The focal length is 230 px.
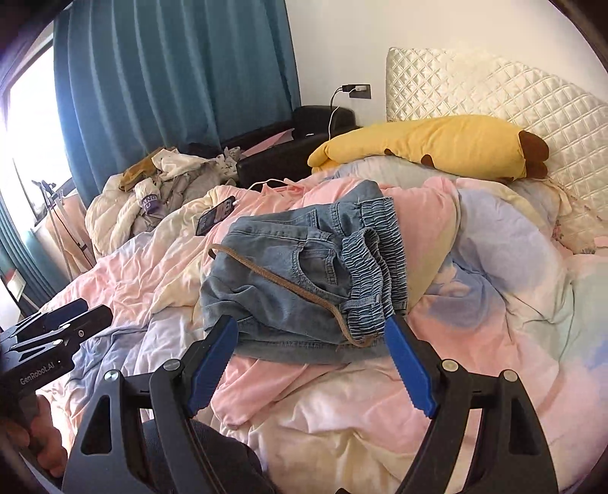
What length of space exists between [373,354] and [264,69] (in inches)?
69.44

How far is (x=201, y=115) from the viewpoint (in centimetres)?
121.2

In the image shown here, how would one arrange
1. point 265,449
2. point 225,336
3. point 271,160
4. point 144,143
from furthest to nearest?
point 144,143
point 271,160
point 265,449
point 225,336

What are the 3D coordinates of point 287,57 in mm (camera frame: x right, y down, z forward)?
(-160, -1426, 1224)

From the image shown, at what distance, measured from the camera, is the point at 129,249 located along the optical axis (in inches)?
21.86

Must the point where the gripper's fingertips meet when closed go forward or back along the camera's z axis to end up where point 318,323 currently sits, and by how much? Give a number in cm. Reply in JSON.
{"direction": "forward", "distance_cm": 14.8}

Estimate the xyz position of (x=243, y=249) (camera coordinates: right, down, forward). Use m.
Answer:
(-0.105, -0.010, 0.358)

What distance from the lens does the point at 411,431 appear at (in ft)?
0.609

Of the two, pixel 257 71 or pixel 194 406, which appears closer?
pixel 194 406

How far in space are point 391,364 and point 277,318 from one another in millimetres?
168

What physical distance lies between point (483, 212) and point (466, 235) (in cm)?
6.7

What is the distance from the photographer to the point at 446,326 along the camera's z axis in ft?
0.999

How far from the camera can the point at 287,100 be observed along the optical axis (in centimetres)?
146.5

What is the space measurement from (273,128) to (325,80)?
1.723 feet

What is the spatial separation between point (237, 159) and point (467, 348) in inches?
57.73

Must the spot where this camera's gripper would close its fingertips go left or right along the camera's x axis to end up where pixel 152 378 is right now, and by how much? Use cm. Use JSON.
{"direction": "left", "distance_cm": 5.7}

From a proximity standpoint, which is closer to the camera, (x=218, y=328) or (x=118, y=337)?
(x=218, y=328)

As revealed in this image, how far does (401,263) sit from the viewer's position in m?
0.288

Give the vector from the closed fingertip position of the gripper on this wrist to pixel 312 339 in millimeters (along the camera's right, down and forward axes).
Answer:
(3, 73, 162)

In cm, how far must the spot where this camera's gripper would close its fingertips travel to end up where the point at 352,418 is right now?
17.9

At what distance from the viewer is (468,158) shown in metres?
0.443

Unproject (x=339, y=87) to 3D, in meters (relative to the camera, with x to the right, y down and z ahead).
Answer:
(0.179, -0.996, 1.111)

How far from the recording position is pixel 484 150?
1.320 feet

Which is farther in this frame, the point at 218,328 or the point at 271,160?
the point at 271,160

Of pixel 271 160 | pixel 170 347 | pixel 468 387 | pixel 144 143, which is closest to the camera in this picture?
pixel 468 387

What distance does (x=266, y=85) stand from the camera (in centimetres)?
131.3

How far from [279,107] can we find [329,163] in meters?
0.952
